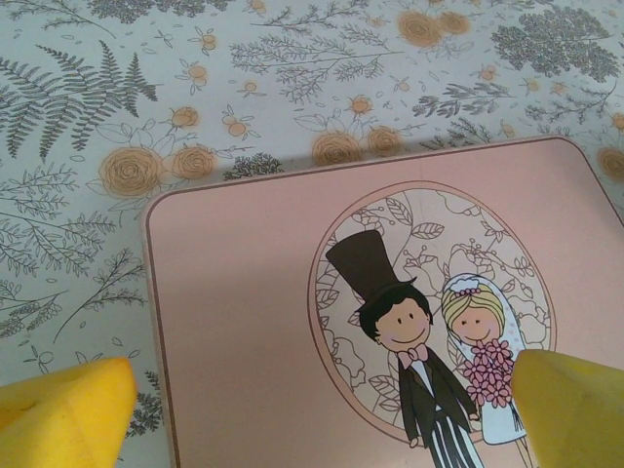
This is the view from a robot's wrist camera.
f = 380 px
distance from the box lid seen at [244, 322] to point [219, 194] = 5.8 centimetres.
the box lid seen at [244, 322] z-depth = 15.1 centimetres.
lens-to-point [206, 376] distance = 14.2 centimetres.
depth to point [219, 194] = 17.0 centimetres.
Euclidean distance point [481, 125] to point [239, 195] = 25.1 centimetres.
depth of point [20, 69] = 27.2 centimetres.
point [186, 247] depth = 15.8 centimetres.
